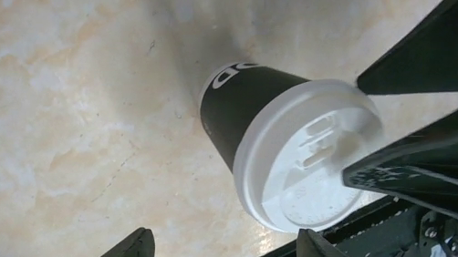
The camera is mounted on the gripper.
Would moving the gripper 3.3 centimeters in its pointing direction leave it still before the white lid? yes
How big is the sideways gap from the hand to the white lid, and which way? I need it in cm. right: 4.3 centimeters
